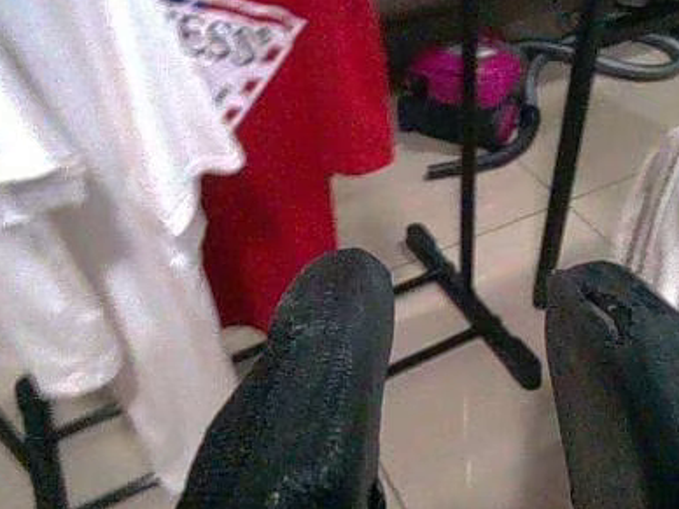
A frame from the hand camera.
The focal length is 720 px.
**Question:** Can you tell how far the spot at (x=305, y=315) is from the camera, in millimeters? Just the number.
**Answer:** 78

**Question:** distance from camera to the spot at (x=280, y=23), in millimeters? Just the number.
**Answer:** 635

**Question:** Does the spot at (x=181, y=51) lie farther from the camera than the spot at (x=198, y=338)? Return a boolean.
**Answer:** False

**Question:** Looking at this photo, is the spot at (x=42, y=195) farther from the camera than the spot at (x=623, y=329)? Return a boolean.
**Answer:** True

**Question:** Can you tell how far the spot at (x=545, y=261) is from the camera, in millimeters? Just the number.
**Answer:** 1045

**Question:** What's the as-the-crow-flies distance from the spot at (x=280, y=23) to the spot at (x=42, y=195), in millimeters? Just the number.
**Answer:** 244

